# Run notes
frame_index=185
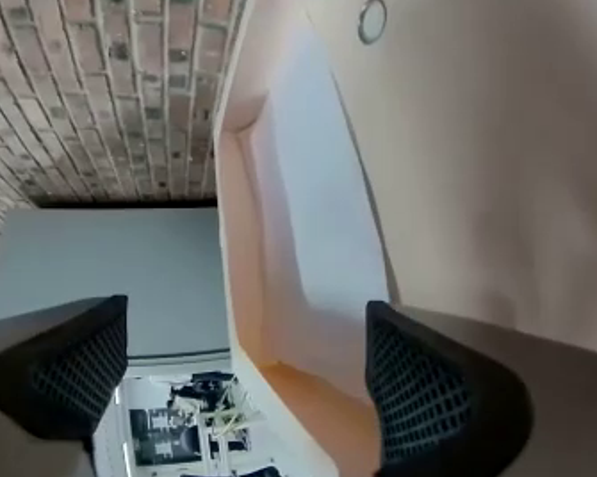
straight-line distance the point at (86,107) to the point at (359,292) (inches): 25.3
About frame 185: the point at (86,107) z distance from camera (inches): 16.9
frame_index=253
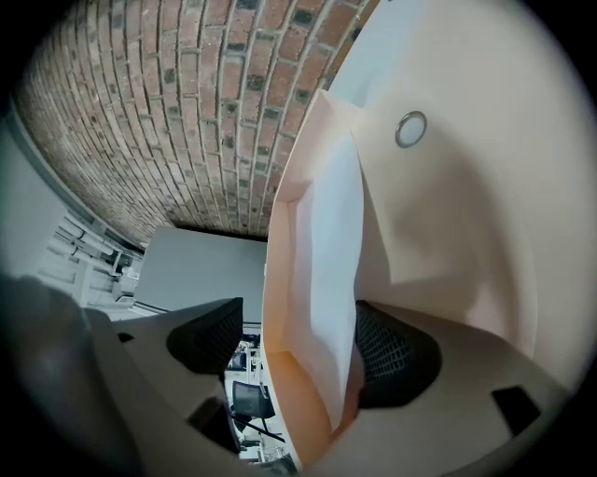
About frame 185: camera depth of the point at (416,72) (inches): 4.5
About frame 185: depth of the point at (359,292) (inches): 7.0
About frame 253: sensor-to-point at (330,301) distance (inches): 4.6
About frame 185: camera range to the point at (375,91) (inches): 5.5
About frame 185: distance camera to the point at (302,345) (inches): 9.9
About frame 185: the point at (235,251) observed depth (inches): 11.1
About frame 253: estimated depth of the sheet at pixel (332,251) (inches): 4.9
